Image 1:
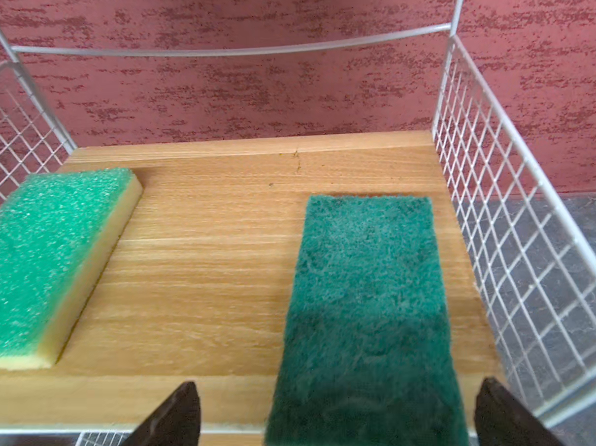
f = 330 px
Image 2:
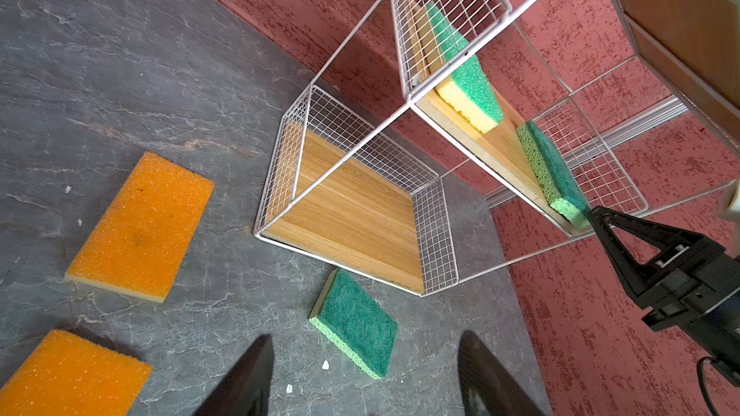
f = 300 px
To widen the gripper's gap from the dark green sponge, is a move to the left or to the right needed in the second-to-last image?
left
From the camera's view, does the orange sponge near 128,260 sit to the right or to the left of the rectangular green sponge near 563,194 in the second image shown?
left
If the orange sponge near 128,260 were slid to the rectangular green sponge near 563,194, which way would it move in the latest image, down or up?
up
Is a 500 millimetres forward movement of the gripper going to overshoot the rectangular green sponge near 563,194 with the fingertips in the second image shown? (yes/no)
Yes
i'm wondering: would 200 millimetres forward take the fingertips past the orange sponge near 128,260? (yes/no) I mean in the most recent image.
Yes
